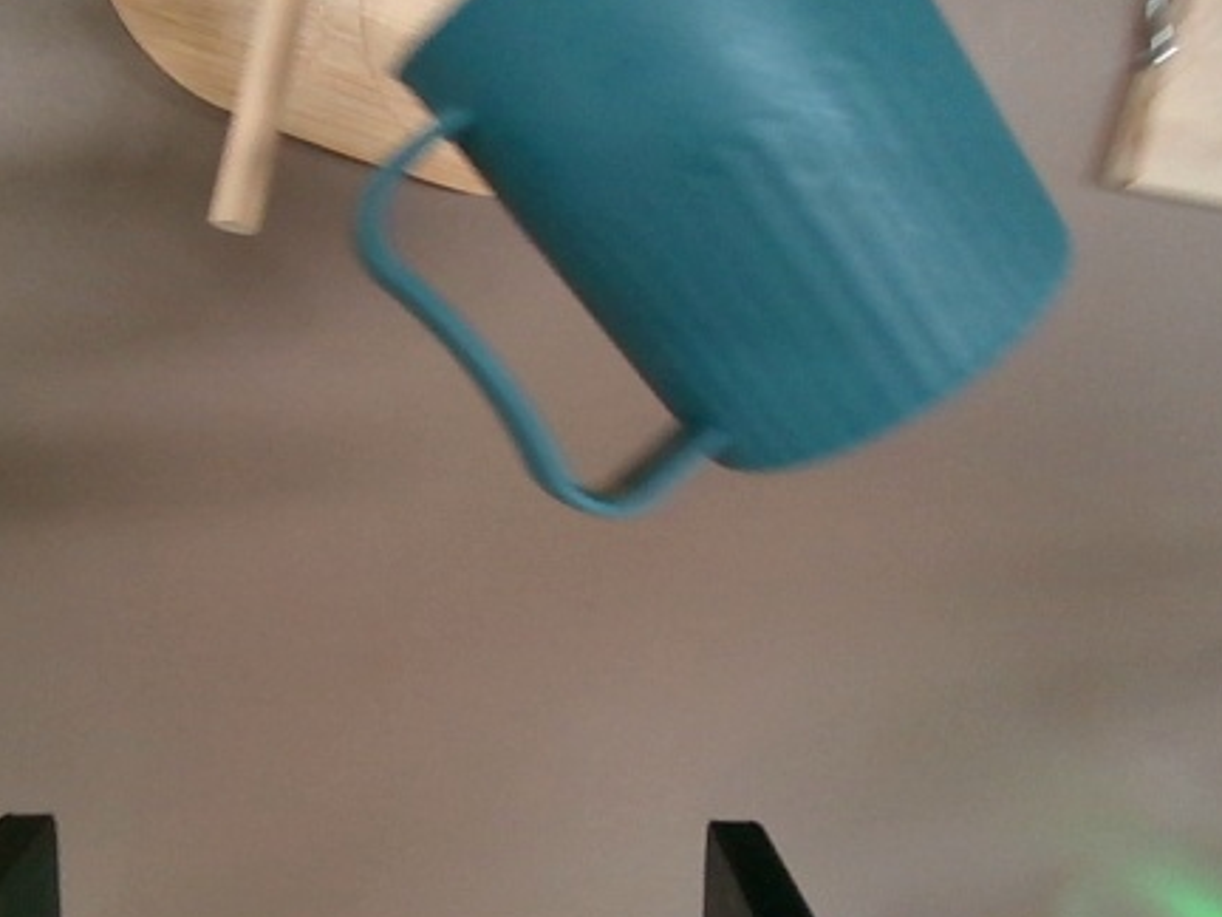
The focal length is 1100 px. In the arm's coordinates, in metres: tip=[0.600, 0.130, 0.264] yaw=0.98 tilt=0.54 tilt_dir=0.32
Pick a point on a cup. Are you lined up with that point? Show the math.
Cup: at (714, 89)
Going straight down, the gripper lands at: (99, 334)
Offset right in the picture ≈ 0.062 m
Offset up in the picture ≈ 0.103 m
Picture right, in the arm's axes = (cos(yaw), sin(yaw)) = (cos(0.98), sin(0.98)) = (0.557, 0.830)
Picture up, in the arm's axes = (-sin(yaw), cos(yaw)) = (-0.830, 0.557)
Move = offset right × picture right + offset up × picture up = 0.062 × (0.557, 0.830) + 0.103 × (-0.830, 0.557) = (-0.051, 0.109) m
New position = tip + move = (0.600, 0.130) + (-0.051, 0.109) = (0.549, 0.239) m
Distance to move = √((-0.051)² + 0.109²) = 0.120 m
Lined up (within 0.02 m)? 0.120 ≥ 0.02, so no
